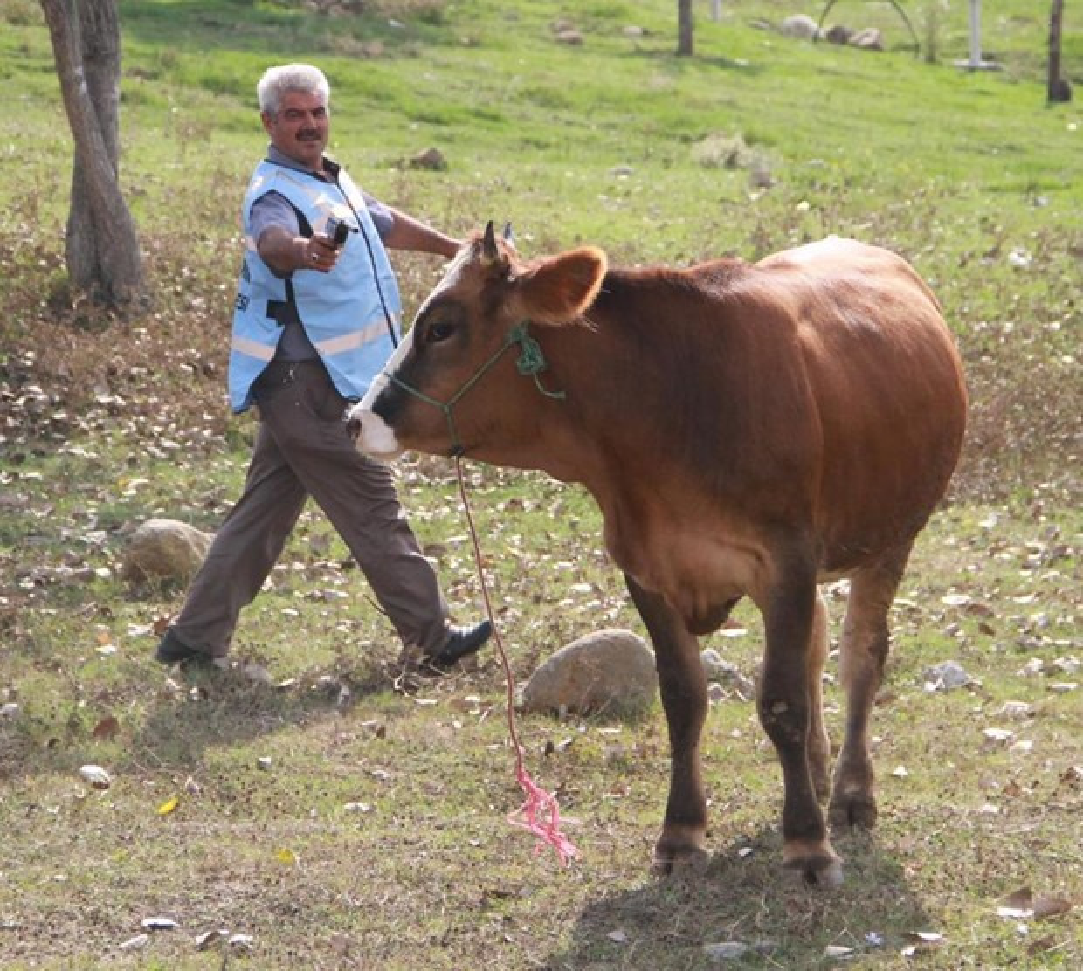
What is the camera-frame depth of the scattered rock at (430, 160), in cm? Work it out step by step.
Edges: (408, 161), (447, 165)
Actual span across the line of sight ≈ 39.3 cm
Span in pixels = √((447 - 408)² + (165 - 161)²) = 39 px
Focal length ≈ 4360 px
Distance = focal length × actual span / span in pixels = 4360 × 39.3 / 39 = 4393.5 cm
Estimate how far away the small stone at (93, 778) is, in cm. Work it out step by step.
Edges: (81, 765), (110, 786)
Actual span across the line of sight ≈ 13.5 cm
Span in pixels = √((110 - 81)² + (786 - 765)²) = 36 px
Distance = focal length × actual span / span in pixels = 4360 × 13.5 / 36 = 1635.0 cm
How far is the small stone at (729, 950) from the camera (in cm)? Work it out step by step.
Edges: (703, 951), (749, 948)
Actual span across the line of sight ≈ 13.7 cm
Span in pixels = √((749 - 703)² + (951 - 948)²) = 46 px
Distance = focal length × actual span / span in pixels = 4360 × 13.7 / 46 = 1298.5 cm
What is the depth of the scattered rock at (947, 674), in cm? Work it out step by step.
Edges: (924, 688), (970, 677)
Actual span across the line of sight ≈ 21.7 cm
Span in pixels = √((970 - 924)² + (688 - 677)²) = 47 px
Distance = focal length × actual span / span in pixels = 4360 × 21.7 / 47 = 2013.0 cm
